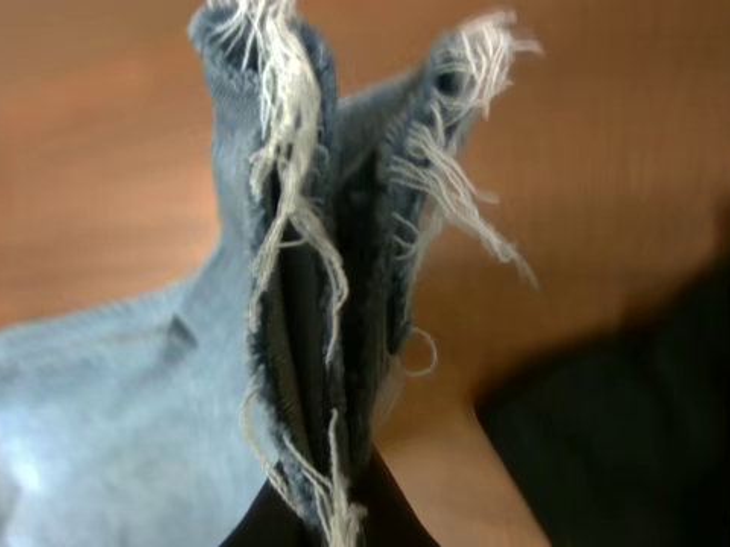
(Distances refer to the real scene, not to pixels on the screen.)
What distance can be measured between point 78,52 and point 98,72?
2.8cm

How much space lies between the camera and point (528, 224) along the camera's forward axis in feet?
0.965

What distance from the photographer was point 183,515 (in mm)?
374

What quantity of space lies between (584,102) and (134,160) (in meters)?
0.389

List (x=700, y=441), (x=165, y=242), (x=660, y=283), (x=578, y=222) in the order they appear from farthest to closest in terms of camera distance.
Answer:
1. (x=165, y=242)
2. (x=578, y=222)
3. (x=660, y=283)
4. (x=700, y=441)

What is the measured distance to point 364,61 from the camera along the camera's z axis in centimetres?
35.7

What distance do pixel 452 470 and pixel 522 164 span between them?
18.5 centimetres

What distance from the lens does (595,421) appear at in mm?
257

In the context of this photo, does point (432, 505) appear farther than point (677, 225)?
Yes

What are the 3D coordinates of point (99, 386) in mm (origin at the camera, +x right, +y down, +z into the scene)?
(-246, 105, 439)

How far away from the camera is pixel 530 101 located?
0.302m

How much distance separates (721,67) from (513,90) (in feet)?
0.333

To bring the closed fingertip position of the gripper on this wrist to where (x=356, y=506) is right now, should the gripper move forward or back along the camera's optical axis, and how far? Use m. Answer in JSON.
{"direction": "back", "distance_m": 0.031}

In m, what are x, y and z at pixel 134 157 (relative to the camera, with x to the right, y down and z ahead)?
(-0.224, -0.113, 0.463)

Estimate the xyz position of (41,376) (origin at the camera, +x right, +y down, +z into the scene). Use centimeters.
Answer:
(-32.7, 10.4, 47.4)

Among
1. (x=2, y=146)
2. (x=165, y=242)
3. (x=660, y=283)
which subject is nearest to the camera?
(x=660, y=283)

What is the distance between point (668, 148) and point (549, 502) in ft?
0.641

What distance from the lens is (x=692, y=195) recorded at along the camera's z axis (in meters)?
0.261

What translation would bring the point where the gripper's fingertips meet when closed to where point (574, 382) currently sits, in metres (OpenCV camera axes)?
(0.116, 0.022, 0.170)

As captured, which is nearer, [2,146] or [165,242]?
[165,242]

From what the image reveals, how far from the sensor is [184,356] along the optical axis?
15.46 inches

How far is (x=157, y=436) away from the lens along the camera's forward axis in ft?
1.306

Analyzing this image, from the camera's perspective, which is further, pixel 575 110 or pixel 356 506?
pixel 575 110

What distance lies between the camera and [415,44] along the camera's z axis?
341 mm

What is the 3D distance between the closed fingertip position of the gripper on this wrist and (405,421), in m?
0.226

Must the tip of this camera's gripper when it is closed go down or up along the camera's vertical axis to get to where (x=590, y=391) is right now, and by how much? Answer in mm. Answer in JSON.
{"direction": "down", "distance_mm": 26}

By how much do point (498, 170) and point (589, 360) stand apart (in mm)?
121
